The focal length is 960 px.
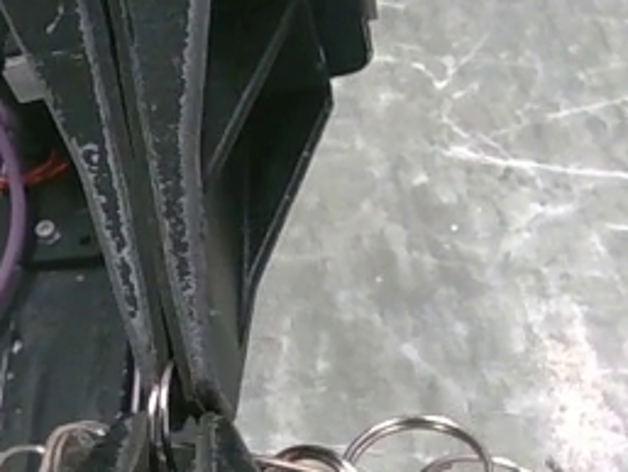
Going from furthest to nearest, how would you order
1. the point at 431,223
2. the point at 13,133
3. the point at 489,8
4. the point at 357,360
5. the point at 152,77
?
the point at 489,8
the point at 13,133
the point at 431,223
the point at 357,360
the point at 152,77

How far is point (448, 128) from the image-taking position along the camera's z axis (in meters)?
0.507

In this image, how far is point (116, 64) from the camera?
14.5 centimetres

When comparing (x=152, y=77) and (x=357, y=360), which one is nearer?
(x=152, y=77)

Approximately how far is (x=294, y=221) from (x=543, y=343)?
0.445 ft

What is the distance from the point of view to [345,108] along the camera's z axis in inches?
20.73

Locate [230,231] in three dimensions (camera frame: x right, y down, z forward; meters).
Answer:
(-0.014, -0.001, 0.160)

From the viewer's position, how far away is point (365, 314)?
0.449m

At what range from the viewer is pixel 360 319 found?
44.7cm

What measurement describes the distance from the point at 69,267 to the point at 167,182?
0.359m

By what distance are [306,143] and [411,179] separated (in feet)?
1.012

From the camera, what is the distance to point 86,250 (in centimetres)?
48.5

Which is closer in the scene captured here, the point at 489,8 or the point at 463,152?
the point at 463,152

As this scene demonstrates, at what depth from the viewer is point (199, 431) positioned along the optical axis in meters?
0.133

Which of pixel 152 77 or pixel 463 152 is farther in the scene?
pixel 463 152

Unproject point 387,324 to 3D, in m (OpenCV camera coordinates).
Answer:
(0.033, 0.041, 0.444)

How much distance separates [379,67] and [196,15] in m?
0.405

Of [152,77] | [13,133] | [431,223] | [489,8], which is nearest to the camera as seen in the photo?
[152,77]

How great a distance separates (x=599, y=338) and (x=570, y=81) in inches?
5.94

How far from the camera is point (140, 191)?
0.144 meters

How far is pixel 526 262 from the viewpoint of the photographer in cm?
45.3

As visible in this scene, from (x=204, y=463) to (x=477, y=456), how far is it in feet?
0.957

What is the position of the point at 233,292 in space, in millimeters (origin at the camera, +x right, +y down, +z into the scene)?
(-13, 9, 157)
